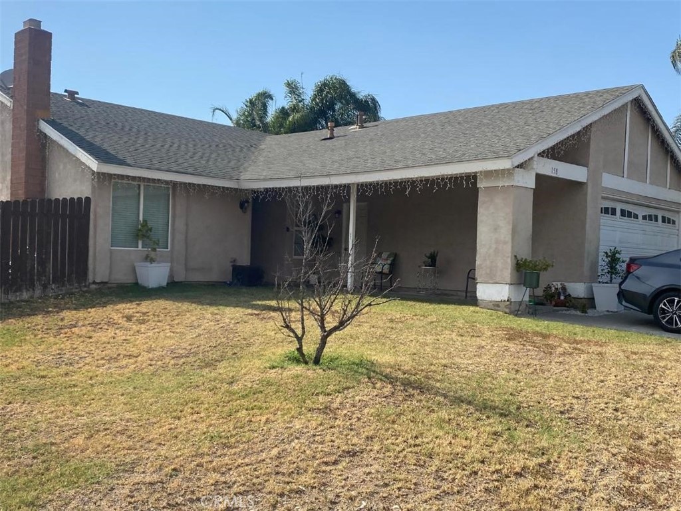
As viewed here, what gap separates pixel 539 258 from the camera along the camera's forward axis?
13344mm

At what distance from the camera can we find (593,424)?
5453 millimetres

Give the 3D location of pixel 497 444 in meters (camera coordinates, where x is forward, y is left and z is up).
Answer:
(4.96, -1.28, -1.54)

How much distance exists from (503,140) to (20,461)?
943 cm

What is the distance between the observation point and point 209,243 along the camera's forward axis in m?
15.0

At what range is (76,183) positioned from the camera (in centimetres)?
1328

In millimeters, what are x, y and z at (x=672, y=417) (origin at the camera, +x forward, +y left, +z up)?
(5672, -3086, -1505)

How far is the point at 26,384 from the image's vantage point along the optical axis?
6645mm

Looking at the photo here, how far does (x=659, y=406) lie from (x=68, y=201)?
35.7ft

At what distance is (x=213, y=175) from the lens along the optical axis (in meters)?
14.5

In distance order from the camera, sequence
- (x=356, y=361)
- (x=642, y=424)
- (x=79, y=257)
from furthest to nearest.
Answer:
(x=79, y=257) → (x=356, y=361) → (x=642, y=424)

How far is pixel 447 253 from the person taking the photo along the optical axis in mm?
14836

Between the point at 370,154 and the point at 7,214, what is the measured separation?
24.6 ft

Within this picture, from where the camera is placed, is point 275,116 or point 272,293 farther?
point 275,116

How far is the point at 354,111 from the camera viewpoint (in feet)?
106

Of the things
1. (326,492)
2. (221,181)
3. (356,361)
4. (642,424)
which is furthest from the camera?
(221,181)

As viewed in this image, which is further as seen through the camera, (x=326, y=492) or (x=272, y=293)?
(x=272, y=293)

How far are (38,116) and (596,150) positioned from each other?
12312mm

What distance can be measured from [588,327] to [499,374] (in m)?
3.84

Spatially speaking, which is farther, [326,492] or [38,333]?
[38,333]

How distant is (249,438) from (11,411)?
8.27 ft

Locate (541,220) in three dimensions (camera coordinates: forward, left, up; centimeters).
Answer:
(1334, -439, 76)

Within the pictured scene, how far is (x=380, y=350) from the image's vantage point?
7746 mm
